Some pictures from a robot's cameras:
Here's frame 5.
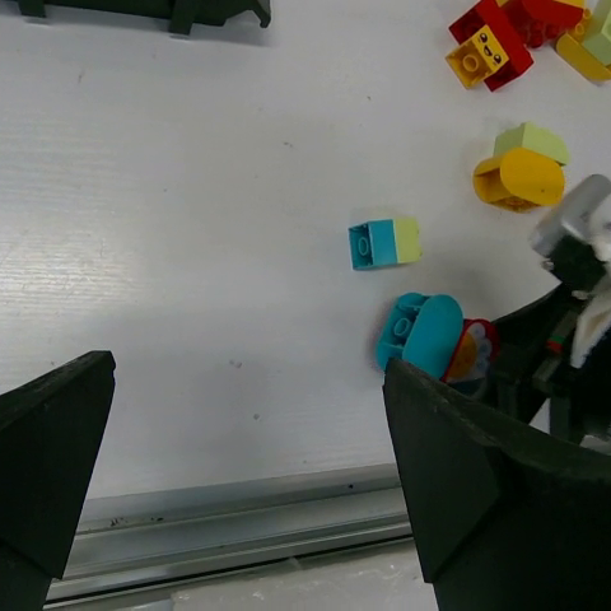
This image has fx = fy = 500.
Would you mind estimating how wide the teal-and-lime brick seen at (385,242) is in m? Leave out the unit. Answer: 0.034
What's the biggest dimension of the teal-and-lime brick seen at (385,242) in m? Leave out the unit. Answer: 0.051
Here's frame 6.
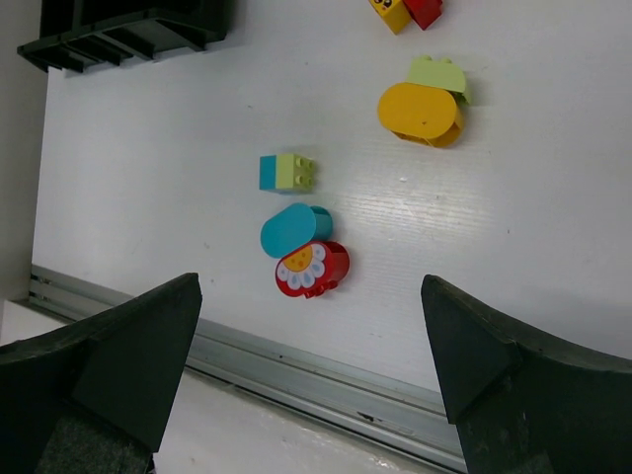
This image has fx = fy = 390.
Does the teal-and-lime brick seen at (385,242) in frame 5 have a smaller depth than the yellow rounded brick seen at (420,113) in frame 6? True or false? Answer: False.
